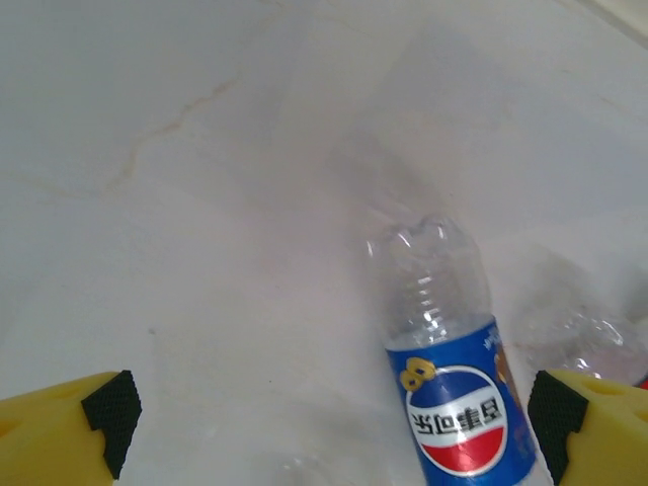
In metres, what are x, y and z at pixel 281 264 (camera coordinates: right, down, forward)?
(-0.025, 0.013, 0.231)

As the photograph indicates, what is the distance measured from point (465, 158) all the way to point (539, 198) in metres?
0.06

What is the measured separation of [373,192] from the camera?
25.2cm

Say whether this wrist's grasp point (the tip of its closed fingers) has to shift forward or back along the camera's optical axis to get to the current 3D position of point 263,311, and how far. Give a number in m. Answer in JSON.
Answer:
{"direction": "forward", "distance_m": 0.132}

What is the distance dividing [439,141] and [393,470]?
0.684ft

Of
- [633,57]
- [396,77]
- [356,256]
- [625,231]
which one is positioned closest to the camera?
[356,256]

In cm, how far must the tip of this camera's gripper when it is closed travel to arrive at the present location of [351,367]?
14.5

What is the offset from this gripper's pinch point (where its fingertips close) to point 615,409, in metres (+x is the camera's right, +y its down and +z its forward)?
(0.049, -0.006, -0.025)

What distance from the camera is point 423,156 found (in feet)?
0.87

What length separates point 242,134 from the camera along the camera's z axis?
23.6 cm

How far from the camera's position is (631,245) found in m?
0.30

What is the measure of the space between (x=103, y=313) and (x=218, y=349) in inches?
2.42

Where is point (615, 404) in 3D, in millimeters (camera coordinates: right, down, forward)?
(52, 29, 70)

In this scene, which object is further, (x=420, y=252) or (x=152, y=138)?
(x=420, y=252)

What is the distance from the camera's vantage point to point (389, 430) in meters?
0.23

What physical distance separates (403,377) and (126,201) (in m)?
0.17

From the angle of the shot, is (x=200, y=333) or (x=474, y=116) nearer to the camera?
(x=200, y=333)

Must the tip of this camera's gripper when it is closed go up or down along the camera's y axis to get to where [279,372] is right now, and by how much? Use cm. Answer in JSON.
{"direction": "down", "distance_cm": 3.8}

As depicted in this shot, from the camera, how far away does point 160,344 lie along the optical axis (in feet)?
0.69

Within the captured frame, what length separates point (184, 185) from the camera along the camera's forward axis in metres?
0.22

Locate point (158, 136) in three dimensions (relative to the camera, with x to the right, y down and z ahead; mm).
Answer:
(-94, -60, 224)

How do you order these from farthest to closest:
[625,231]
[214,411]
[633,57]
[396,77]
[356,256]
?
[633,57]
[625,231]
[396,77]
[356,256]
[214,411]

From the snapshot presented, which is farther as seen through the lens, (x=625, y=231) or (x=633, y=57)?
(x=633, y=57)

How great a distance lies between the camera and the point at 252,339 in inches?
8.71

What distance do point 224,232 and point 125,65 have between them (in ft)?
0.36

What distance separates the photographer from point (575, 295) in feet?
0.92

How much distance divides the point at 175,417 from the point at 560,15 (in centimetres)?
39.5
